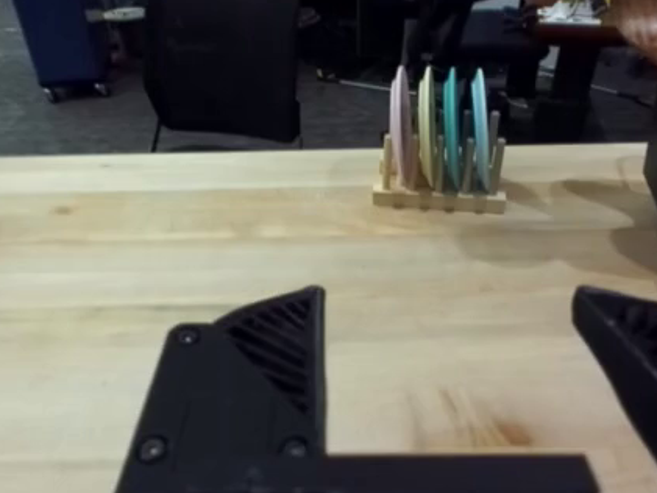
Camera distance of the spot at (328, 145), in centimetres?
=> 266.6 centimetres from the camera.
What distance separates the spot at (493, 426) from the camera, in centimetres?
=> 35.2 centimetres from the camera.
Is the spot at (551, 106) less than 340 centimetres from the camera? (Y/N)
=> Y
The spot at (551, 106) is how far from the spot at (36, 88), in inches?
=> Around 114.3 inches, point to point.
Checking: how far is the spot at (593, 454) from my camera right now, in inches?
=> Estimated at 13.2 inches.
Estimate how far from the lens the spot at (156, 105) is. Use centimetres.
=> That's 173.4 centimetres.
